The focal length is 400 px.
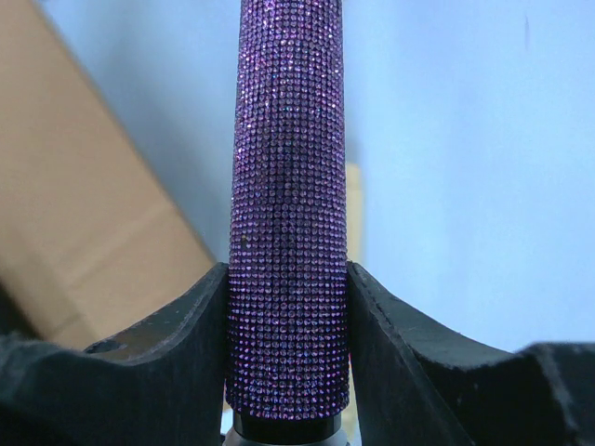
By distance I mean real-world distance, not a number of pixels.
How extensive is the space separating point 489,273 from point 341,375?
266 millimetres

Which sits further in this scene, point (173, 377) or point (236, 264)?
point (236, 264)

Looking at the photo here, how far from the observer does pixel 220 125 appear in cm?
40.2

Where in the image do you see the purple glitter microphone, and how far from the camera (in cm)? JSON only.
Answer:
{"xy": [289, 167], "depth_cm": 11.9}

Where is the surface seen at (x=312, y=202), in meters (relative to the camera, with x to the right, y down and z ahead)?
(0.004, -0.006, 0.118)

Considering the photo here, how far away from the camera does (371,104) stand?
1.206 ft

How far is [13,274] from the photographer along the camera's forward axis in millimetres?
386

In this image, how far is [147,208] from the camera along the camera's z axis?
221 millimetres

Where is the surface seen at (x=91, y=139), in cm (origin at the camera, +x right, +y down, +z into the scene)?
(-11.7, -4.7, 22.4)

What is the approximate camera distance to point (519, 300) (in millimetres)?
329

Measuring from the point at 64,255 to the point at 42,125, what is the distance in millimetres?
78

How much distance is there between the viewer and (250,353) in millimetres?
111

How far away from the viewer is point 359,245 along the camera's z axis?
360 millimetres

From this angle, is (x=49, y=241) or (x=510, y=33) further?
(x=510, y=33)

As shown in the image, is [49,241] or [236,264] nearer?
[236,264]

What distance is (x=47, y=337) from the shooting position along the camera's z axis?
395 mm

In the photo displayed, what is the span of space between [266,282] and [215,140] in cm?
31.5

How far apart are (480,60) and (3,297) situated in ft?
1.628
